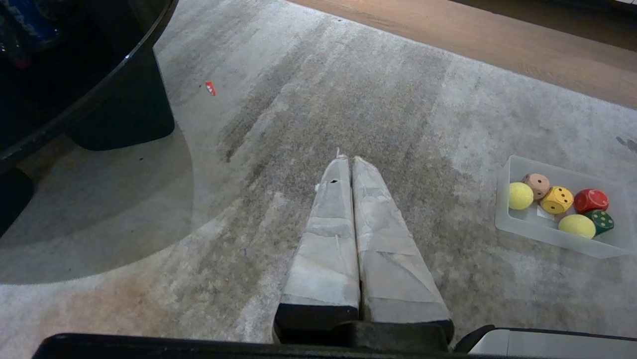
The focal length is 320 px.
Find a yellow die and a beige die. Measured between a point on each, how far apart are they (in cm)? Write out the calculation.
Yellow die: pixel (557, 199), depth ≈ 73.2 cm
Beige die: pixel (537, 185), depth ≈ 75.0 cm
Difference in the image plane ≈ 4.8 cm
Depth difference = 75.0 − 73.2 = 1.8 cm
Straight-line distance = √(difference in the image plane² + depth difference²) = √(4.8² + 1.8²) = 5.1 cm
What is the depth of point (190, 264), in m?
0.700
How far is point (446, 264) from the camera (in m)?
0.708
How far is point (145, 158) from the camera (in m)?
0.835
